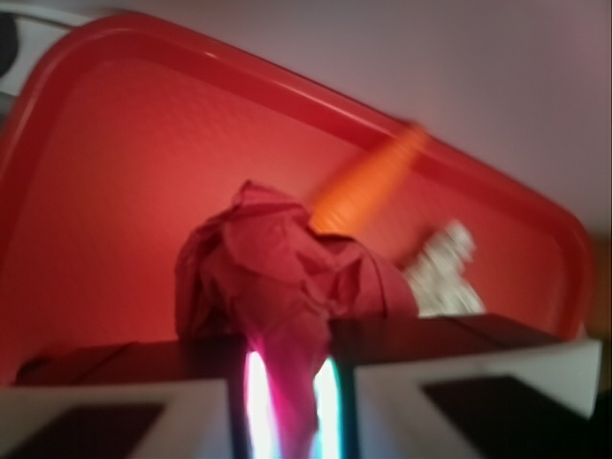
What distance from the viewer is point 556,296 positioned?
0.702ft

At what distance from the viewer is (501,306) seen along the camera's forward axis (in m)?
0.204

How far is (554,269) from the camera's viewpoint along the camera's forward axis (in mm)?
214
